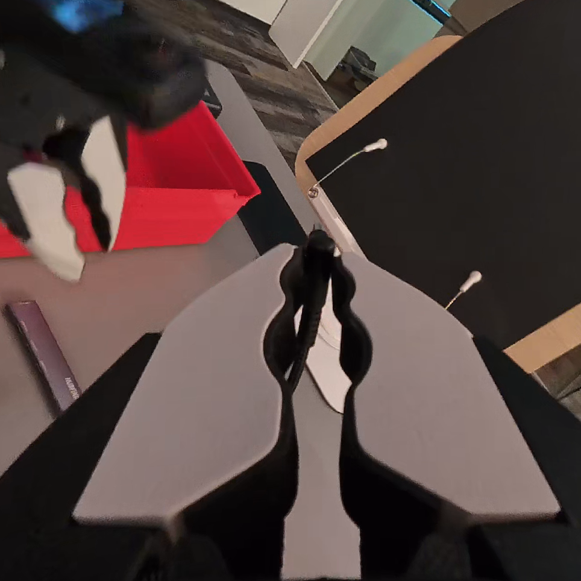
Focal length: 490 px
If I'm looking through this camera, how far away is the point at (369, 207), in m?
0.502
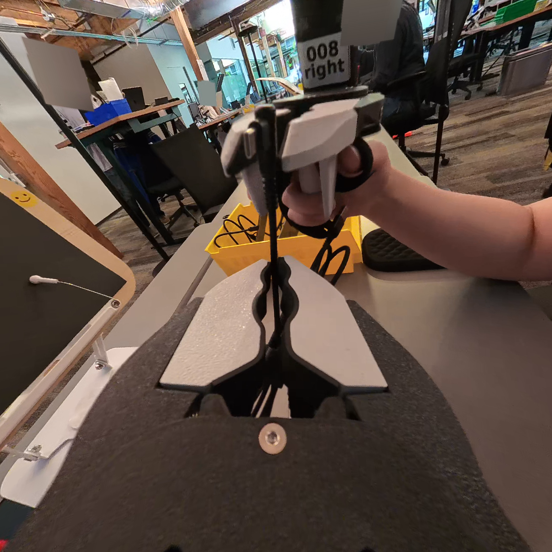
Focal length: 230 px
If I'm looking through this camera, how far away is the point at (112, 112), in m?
1.842
